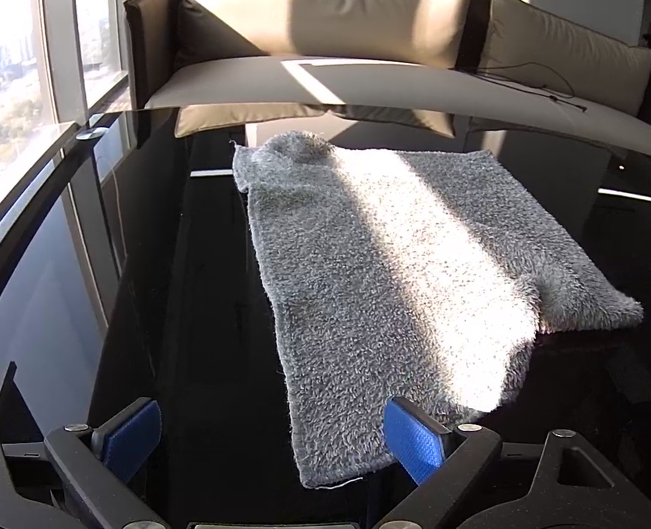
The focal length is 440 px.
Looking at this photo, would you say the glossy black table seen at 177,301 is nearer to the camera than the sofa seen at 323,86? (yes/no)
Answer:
Yes
